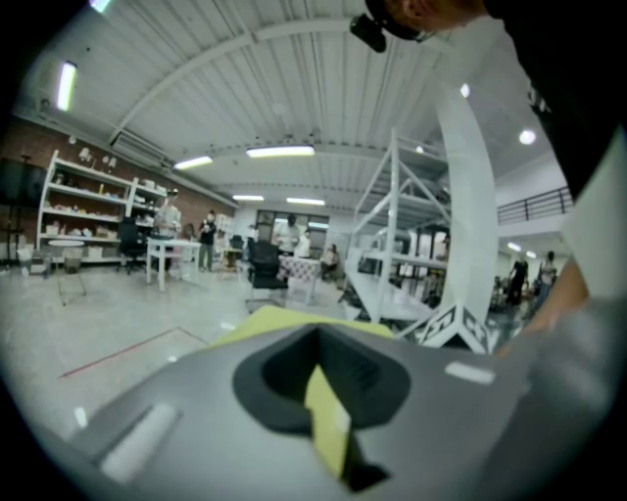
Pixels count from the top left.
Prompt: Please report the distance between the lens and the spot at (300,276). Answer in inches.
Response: Roughly 93.2 in

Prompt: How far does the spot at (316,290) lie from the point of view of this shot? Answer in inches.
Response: Roughly 132.4 in

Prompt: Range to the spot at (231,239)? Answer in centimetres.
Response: Roughly 401.5 cm

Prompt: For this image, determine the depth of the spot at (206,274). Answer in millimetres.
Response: Roughly 3018 mm

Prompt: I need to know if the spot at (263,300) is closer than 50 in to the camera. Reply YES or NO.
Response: NO

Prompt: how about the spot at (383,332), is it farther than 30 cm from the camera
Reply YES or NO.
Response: YES

